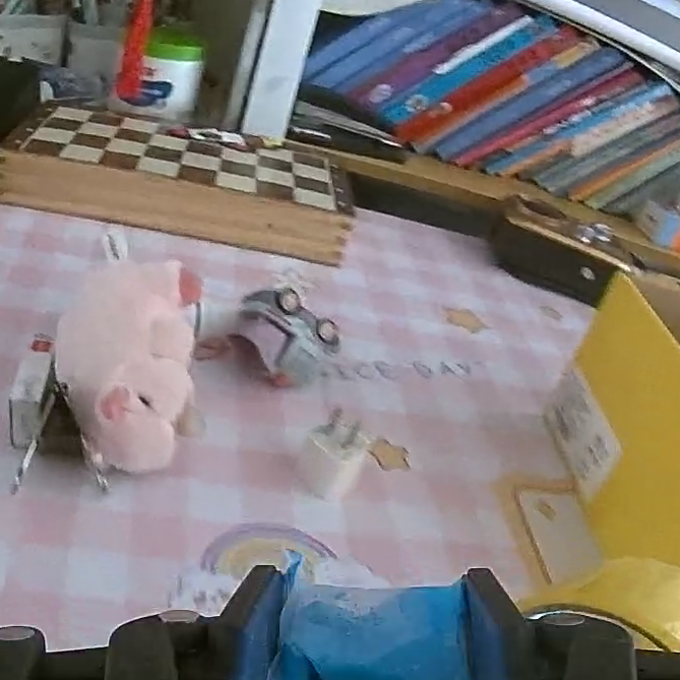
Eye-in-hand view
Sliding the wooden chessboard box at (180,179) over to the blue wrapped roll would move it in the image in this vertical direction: down.
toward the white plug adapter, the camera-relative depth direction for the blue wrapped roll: farther
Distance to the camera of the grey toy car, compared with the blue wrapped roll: farther.
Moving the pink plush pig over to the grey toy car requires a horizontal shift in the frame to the right.
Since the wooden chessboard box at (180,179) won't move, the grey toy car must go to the left in the image to meet it.
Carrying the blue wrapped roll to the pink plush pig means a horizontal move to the left in the frame.
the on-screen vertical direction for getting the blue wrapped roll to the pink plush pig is up
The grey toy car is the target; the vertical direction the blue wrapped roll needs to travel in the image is up.
